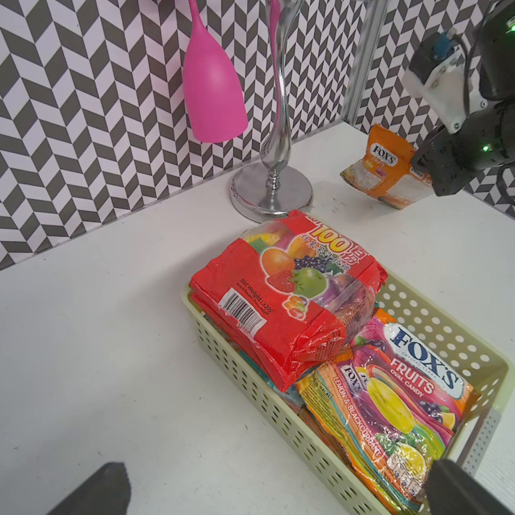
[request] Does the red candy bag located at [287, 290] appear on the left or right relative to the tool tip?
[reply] Right
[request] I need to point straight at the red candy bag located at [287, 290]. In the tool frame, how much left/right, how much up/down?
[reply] Right by 29 mm / down by 56 mm
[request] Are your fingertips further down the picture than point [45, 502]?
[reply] No
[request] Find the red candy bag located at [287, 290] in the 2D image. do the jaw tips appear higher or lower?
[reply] Lower
